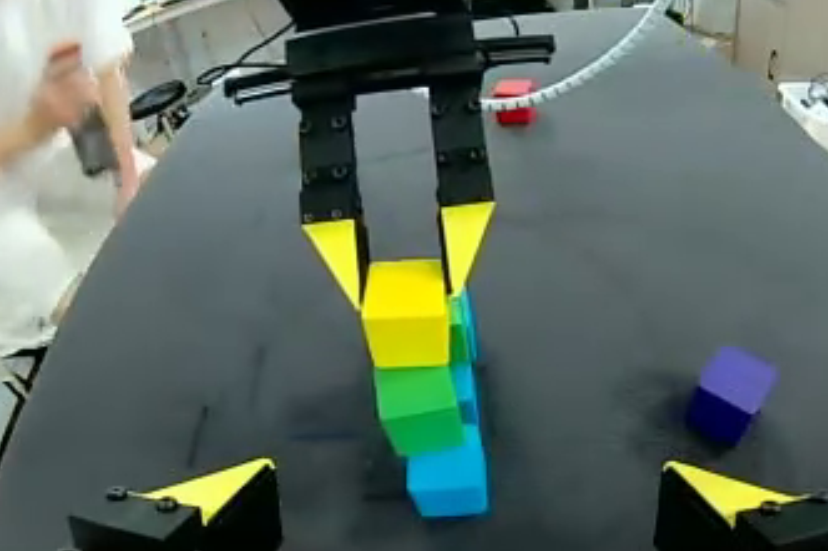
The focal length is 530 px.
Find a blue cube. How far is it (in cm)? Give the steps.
Location: (450, 477)
Edge pixels: (406, 478), (486, 469)
Size in pixels = √((486 − 406)² + (478 − 469)²) = 81 px
Physical size ≈ 3.3 cm
Depth = focal length × physical size / size in pixels = 530 × 3.3 / 81 = 21.6 cm
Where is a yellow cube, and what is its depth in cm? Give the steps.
Location: (405, 292)
Edge pixels: (405, 263), (405, 367)
Size in pixels = 367 − 263 = 104 px
Physical size ≈ 4.1 cm
Depth = focal length × physical size / size in pixels = 530 × 4.1 / 104 = 20.9 cm
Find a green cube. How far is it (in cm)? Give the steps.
Location: (417, 402)
Edge pixels: (380, 414), (457, 406)
Size in pixels = √((457 − 380)² + (414 − 406)²) = 77 px
Physical size ≈ 3.0 cm
Depth = focal length × physical size / size in pixels = 530 × 3.0 / 77 = 20.6 cm
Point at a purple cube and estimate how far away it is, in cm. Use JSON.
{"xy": [736, 380], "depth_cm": 21.5}
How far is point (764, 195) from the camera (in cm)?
35.2
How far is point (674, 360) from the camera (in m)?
0.264
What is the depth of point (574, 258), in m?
0.330
